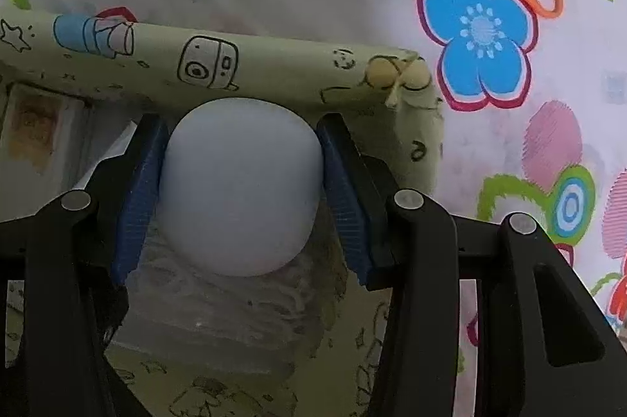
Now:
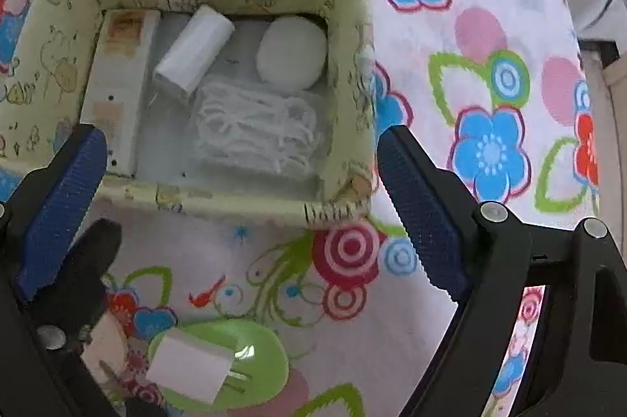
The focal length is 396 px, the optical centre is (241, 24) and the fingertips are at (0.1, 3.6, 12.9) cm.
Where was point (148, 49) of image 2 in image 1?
[63, 159]
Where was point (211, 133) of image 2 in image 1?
[156, 287]
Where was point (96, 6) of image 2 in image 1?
out of view
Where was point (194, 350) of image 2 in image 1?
out of view
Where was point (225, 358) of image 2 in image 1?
out of view
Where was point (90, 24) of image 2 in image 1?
out of view
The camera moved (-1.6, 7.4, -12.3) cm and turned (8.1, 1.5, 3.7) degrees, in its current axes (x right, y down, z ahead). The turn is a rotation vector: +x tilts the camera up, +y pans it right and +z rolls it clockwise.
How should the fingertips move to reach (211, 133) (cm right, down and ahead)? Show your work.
Same point in image 1: (156, 287)
Lens distortion: too large to triangulate
Estimated depth ≈ 24.3 cm
Right of the camera ≈ -1.9 cm
Down from the camera ≈ 6.9 cm
From the fingertips = (right, down, depth) - fingertips = (-1.9, 6.9, 24.3) - (0.1, 3.6, 12.9) = (-2.0, 3.3, 11.4) cm
Between the fingers? no
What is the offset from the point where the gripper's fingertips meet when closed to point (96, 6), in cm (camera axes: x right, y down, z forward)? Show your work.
Same point in image 1: out of view, so can't triangulate
Estimated depth ≈ 28.2 cm
Right of the camera ≈ -10.8 cm
Down from the camera ≈ -1.3 cm
From the fingertips = (right, down, depth) - fingertips = (-10.8, -1.3, 28.2) - (0.1, 3.6, 12.9) = (-10.9, -4.9, 15.3) cm
Between the fingers? no
